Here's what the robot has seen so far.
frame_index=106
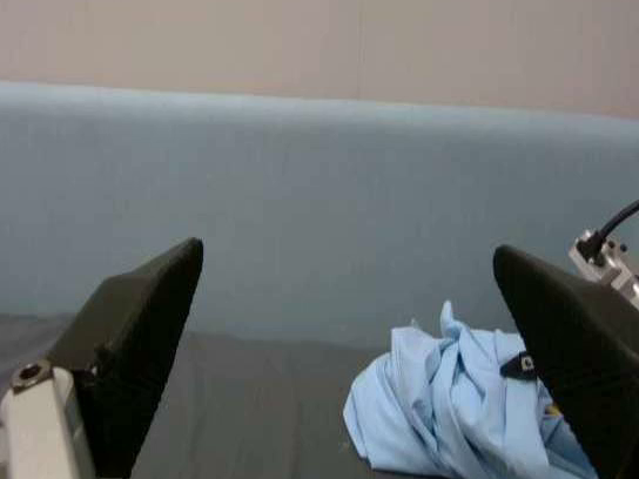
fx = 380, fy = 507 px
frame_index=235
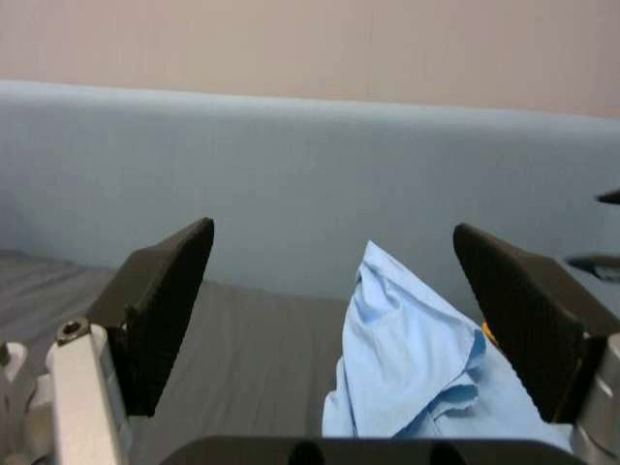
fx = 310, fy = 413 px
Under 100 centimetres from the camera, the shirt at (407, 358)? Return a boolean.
true
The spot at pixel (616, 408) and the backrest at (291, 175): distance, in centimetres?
73.4
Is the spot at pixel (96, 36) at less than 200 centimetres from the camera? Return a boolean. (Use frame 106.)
true
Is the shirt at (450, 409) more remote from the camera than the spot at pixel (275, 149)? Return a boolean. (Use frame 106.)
false
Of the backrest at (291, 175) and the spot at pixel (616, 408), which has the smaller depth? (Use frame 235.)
spot at pixel (616, 408)
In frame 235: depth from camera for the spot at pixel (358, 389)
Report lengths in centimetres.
41.3
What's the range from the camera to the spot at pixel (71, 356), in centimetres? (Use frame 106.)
7.8
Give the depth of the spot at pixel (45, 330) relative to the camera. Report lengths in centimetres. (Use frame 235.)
53.8
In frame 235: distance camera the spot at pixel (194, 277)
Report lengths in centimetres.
11.1
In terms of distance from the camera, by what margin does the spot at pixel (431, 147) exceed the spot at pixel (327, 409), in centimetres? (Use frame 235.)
32.9
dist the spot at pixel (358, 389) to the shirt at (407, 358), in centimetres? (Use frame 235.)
8.8
